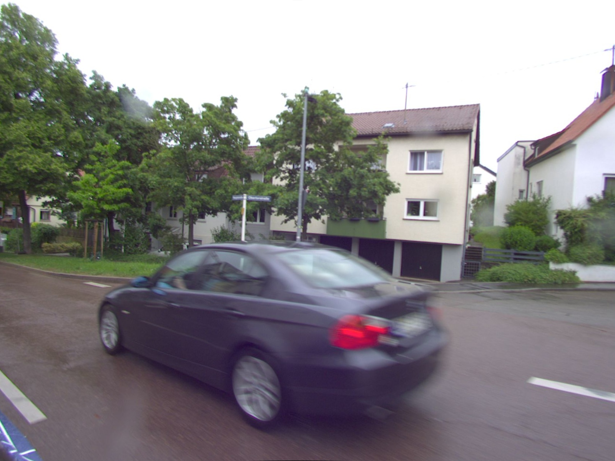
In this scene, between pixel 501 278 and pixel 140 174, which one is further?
pixel 501 278

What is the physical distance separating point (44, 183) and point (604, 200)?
28714 mm

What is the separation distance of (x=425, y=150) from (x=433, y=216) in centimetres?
374

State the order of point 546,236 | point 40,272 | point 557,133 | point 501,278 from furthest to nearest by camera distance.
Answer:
point 501,278, point 557,133, point 546,236, point 40,272

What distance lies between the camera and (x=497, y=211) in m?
34.2

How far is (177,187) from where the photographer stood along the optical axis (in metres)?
17.8

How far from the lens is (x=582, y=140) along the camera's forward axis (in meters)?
20.7

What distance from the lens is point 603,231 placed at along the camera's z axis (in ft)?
62.7

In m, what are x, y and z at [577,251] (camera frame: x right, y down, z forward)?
(13.35, 1.01, 19.28)

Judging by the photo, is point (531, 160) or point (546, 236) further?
point (531, 160)

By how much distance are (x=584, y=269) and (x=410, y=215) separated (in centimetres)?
881

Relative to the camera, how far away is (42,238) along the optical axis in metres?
32.3

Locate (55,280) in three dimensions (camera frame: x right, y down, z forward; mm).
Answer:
(-7875, 1511, 11852)

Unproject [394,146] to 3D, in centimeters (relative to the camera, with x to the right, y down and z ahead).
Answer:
(521, -486, 2296)

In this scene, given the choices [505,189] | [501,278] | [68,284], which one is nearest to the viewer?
[68,284]

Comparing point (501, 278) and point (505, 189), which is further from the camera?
point (501, 278)

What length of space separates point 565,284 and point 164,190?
893 inches

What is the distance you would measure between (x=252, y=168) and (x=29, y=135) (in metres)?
11.9

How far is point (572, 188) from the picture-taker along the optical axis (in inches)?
833

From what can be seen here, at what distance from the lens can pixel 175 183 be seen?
1774 cm

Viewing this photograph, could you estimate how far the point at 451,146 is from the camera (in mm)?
21612

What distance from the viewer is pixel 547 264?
64.7 ft

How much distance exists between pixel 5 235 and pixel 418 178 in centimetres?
3798
